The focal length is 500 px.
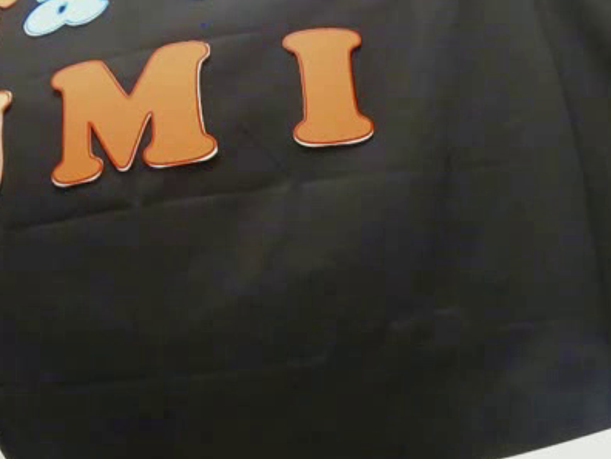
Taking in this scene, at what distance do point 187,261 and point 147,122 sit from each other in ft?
1.346

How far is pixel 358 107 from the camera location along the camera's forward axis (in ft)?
3.894

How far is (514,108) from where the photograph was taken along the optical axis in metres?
1.180

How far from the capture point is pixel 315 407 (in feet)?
3.688

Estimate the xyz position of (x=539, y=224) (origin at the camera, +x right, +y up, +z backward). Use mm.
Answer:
(581, 26, -1152)

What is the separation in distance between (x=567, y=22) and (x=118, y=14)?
122.3cm

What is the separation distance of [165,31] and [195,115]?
308 mm

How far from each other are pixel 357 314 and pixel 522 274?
0.429 metres

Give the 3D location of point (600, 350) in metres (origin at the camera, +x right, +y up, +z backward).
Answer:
(0.778, -0.349, -1.109)

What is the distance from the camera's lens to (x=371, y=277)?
1.152 m

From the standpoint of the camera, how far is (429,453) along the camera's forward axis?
3.646 ft

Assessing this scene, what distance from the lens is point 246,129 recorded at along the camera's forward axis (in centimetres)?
117.7

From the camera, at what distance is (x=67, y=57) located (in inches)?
46.22

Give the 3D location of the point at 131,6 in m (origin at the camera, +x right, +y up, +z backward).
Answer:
(-0.503, 0.725, -1.197)

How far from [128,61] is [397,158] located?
2.486 feet

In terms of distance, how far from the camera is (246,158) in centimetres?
117.1

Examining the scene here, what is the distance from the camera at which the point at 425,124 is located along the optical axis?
3.883 ft

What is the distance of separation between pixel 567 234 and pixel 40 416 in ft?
5.005
